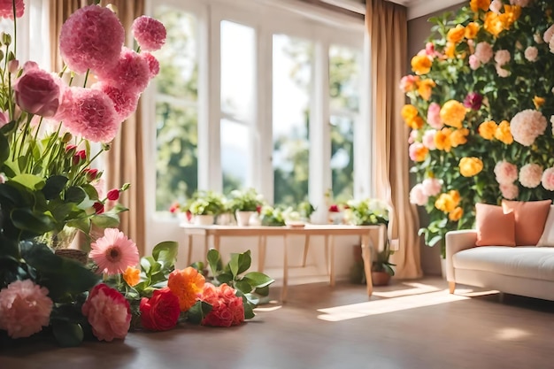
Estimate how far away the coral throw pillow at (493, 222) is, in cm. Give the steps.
Endpoints: (495, 205), (495, 245)
Real size ≈ 31.8 cm
Apparent size = 245 − 205 = 40 px
Focal length ≈ 610 px
Depth = focal length × real size ÷ apparent size = 610 × 31.8 ÷ 40 = 484.9 cm
